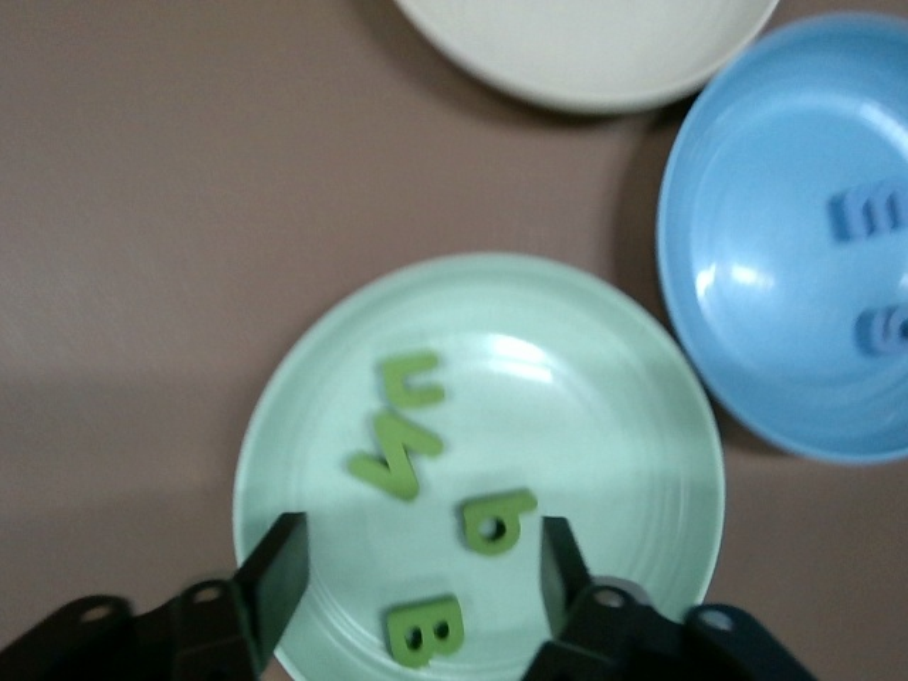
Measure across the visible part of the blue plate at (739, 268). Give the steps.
Physical size ≈ 17.4 cm
Edge pixels: (781, 29), (781, 449)
Apparent size = 449 − 29 = 420 px
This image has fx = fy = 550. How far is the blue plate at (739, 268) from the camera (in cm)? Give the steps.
Depth = focal length × physical size / apparent size = 550 × 17.4 / 420 = 22.8 cm
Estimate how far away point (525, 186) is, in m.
0.240
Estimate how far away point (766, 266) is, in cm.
25.0
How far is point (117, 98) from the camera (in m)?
0.214
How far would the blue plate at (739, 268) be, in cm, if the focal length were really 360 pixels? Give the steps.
Depth = focal length × physical size / apparent size = 360 × 17.4 / 420 = 14.9 cm
